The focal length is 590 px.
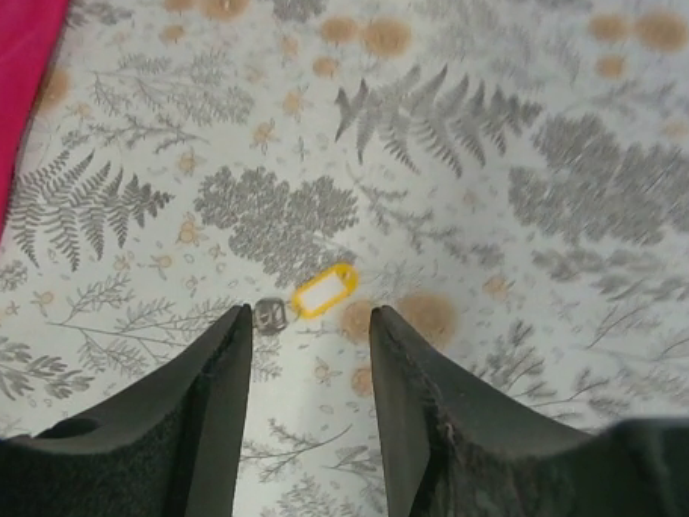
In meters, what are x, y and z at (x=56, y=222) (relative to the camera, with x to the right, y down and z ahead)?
(-0.216, -0.027, 0.432)

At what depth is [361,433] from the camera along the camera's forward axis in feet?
1.206

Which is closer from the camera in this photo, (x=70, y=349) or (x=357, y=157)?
(x=70, y=349)

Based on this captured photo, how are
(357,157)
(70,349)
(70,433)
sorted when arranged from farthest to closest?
(357,157), (70,349), (70,433)

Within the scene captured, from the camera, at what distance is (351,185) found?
432 millimetres

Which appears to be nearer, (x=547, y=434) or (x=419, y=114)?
(x=547, y=434)

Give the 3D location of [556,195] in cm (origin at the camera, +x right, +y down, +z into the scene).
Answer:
(14.9, -4.4, 42.1)

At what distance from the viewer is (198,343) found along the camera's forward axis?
0.114 meters

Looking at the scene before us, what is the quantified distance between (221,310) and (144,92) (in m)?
0.202

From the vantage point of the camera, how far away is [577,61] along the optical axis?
46.4cm

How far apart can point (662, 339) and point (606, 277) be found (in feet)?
0.164

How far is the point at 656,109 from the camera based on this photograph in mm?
444

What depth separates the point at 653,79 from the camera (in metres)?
0.454

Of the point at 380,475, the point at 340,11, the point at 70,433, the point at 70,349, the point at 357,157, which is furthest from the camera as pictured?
the point at 340,11

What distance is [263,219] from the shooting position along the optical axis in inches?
16.72

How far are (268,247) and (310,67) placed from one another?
15.9cm

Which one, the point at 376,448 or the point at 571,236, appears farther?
the point at 571,236

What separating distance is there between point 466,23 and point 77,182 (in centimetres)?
33.5

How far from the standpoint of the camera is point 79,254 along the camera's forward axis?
42.1 centimetres

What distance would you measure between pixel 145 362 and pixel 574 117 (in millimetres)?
355

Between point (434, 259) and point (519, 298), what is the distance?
0.061 m

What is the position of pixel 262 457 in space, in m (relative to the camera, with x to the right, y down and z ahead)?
(-0.051, 0.122, 0.365)

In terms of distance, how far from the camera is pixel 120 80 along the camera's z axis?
18.82 inches
